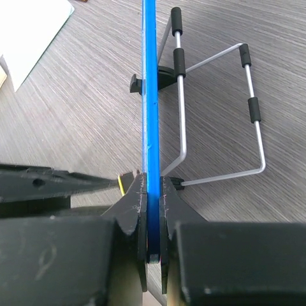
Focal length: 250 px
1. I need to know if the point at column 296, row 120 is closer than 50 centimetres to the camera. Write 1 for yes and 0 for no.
1
